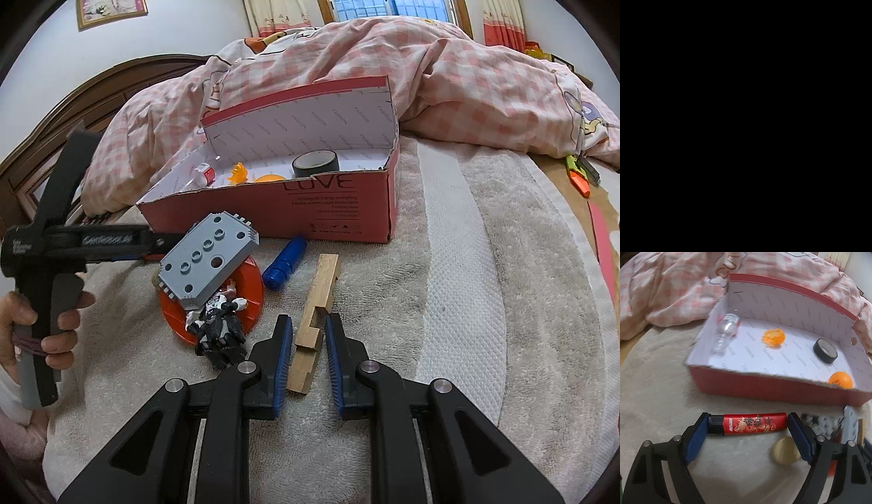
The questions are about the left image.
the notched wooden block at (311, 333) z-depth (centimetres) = 11.0
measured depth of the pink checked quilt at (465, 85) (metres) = 0.166
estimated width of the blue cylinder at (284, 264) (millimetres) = 15
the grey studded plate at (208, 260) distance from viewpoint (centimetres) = 12.9
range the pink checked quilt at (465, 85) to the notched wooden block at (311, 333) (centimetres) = 29.0
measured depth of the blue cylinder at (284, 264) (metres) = 0.143
